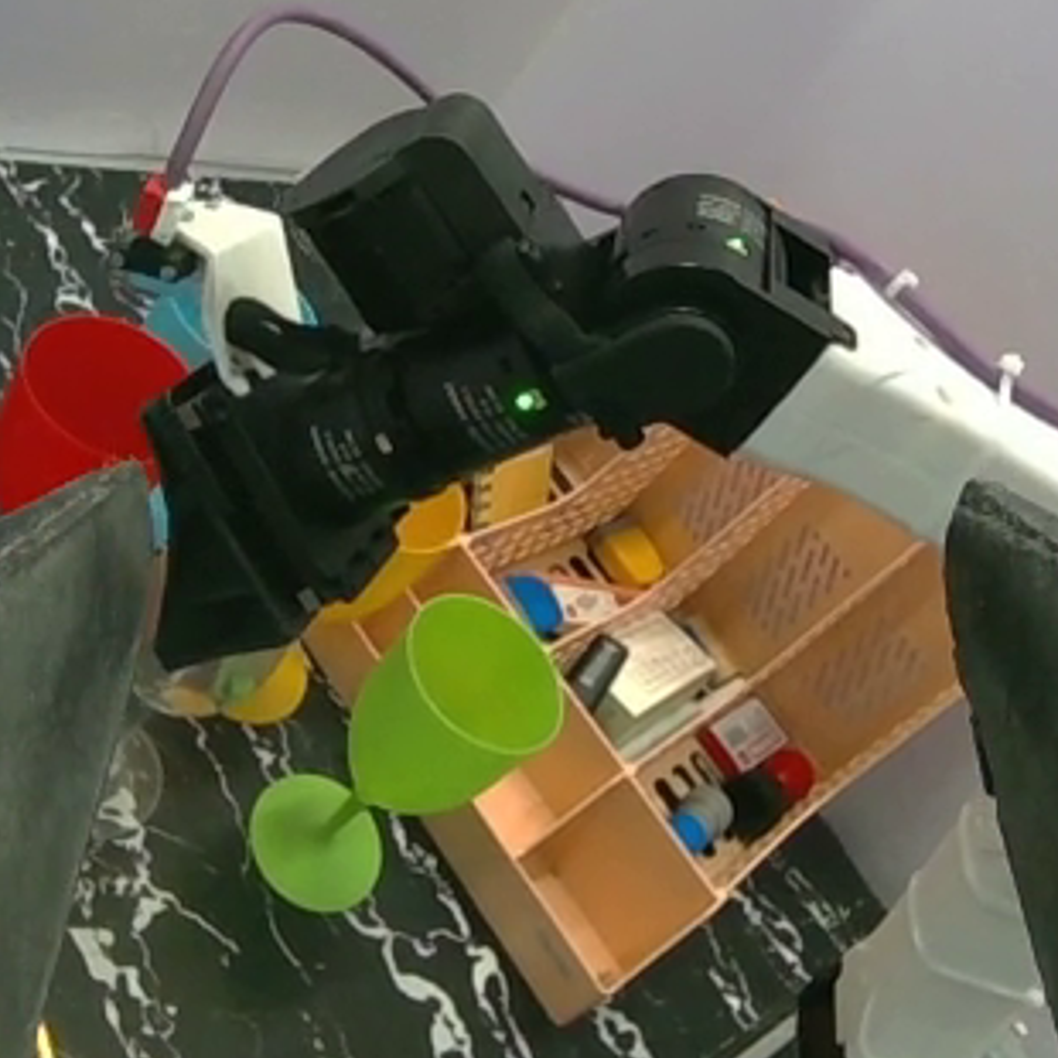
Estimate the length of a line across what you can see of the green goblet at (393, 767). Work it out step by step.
Real span ≈ 18.4 cm
Opposite edges: (273, 888), (529, 632)
Apparent span = sqrt((529 - 273)^2 + (888 - 632)^2) = 362 px
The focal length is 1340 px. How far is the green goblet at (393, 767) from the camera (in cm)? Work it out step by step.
Depth = focal length * real span / apparent span = 1340 * 18.4 / 362 = 68.1 cm
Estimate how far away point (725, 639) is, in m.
0.942
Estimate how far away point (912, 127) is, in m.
0.932
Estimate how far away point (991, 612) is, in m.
0.131
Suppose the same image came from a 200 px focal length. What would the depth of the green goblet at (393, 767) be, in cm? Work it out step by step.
Depth = focal length * real span / apparent span = 200 * 18.4 / 362 = 10.2 cm
